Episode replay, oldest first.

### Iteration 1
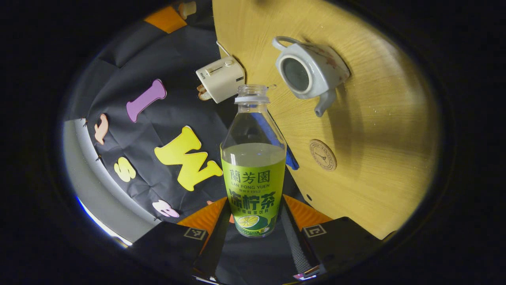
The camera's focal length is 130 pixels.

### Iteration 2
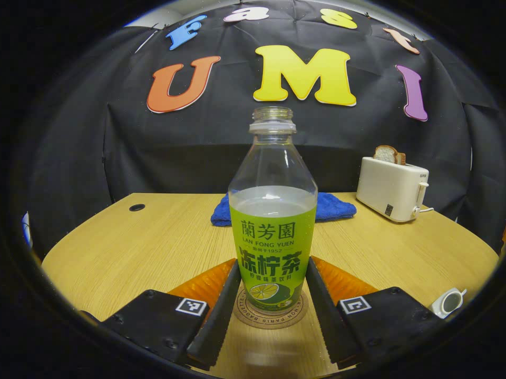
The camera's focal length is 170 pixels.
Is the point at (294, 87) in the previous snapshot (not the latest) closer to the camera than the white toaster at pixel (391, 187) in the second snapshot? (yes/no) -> yes
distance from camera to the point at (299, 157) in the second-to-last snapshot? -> about 45.8 cm
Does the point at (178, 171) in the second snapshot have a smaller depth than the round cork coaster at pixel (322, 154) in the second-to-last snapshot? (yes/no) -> no
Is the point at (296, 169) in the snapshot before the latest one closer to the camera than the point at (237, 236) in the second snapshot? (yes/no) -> no
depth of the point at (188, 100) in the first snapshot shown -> about 40.1 cm
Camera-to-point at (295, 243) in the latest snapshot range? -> about 8.8 cm
